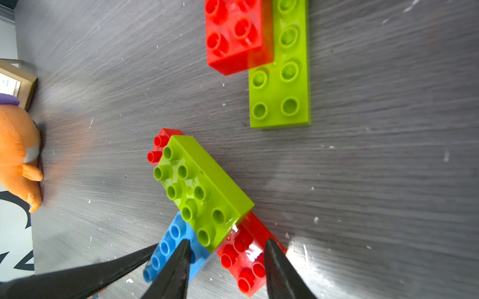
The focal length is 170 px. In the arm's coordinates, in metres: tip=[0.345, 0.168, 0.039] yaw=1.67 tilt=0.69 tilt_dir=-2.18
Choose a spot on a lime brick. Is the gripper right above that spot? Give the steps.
Lime brick: pixel (212, 201)
Going straight down, the gripper lands at: (234, 243)
Offset right in the picture ≈ -0.009 m
Offset up in the picture ≈ 0.024 m
Picture right, in the arm's axes = (cos(yaw), sin(yaw)) = (cos(1.67), sin(1.67)) = (-0.099, 0.995)
Picture up, in the arm's axes = (-sin(yaw), cos(yaw)) = (-0.995, -0.099)
Move = offset right × picture right + offset up × picture up = -0.009 × (-0.099, 0.995) + 0.024 × (-0.995, -0.099) = (-0.023, -0.011) m
Target = tip + move = (0.345, 0.168) + (-0.023, -0.011) = (0.322, 0.157) m
Length of the move = √((-0.023)² + (-0.011)²) = 0.025 m
Lined up (within 0.02 m)? 0.025 ≥ 0.02, so no
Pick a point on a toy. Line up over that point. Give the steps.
Toy: pixel (278, 80)
Going straight down, the gripper lands at: (234, 243)
Offset right in the picture ≈ 0.021 m
Offset up in the picture ≈ 0.086 m
Picture right, in the arm's axes = (cos(yaw), sin(yaw)) = (cos(1.67), sin(1.67)) = (-0.099, 0.995)
Picture up, in the arm's axes = (-sin(yaw), cos(yaw)) = (-0.995, -0.099)
Move = offset right × picture right + offset up × picture up = 0.021 × (-0.099, 0.995) + 0.086 × (-0.995, -0.099) = (-0.088, 0.012) m
Target = tip + move = (0.345, 0.168) + (-0.088, 0.012) = (0.257, 0.180) m
Length of the move = √((-0.088)² + 0.012²) = 0.089 m
Lined up before moving (within 0.02 m)? 0.089 ≥ 0.02, so no
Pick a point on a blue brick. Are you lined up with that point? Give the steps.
Blue brick: pixel (180, 231)
Going straight down, the gripper lands at: (234, 243)
Offset right in the picture ≈ -0.031 m
Offset up in the picture ≈ 0.005 m
Picture right, in the arm's axes = (cos(yaw), sin(yaw)) = (cos(1.67), sin(1.67)) = (-0.099, 0.995)
Picture up, in the arm's axes = (-sin(yaw), cos(yaw)) = (-0.995, -0.099)
Move = offset right × picture right + offset up × picture up = -0.031 × (-0.099, 0.995) + 0.005 × (-0.995, -0.099) = (-0.002, -0.031) m
Target = tip + move = (0.345, 0.168) + (-0.002, -0.031) = (0.343, 0.137) m
Length of the move = √((-0.002)² + (-0.031)²) = 0.031 m
Lined up (within 0.02 m)? 0.031 ≥ 0.02, so no
